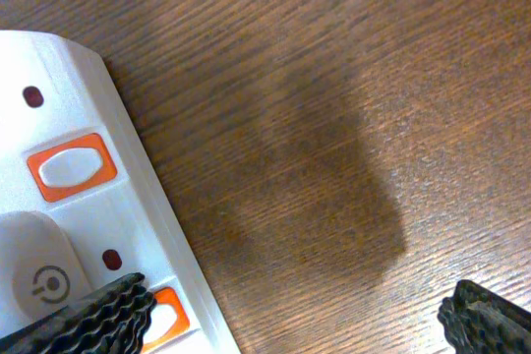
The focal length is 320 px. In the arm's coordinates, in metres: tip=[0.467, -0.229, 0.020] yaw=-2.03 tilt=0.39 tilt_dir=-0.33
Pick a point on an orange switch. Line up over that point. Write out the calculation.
Orange switch: pixel (71, 167)
Where the gripper would land: (304, 265)
Gap right in the image ≈ -0.071 m
Gap up in the image ≈ 0.037 m
Image right, in the arm's axes = (cos(yaw), sin(yaw)) = (cos(-2.03), sin(-2.03)) = (-0.443, -0.896)
Image up, in the arm's axes = (-sin(yaw), cos(yaw)) = (0.896, -0.443)
Move = gap right * image right + gap up * image up = -0.071 * (-0.443, -0.896) + 0.037 * (0.896, -0.443) = (0.065, 0.047) m
Target = tip + move = (0.467, -0.229) + (0.065, 0.047) = (0.532, -0.182) m
Length of the move = sqrt(0.065^2 + 0.047^2) = 0.080 m
Lined up already (within 0.02 m)? 0.080 >= 0.02, so no
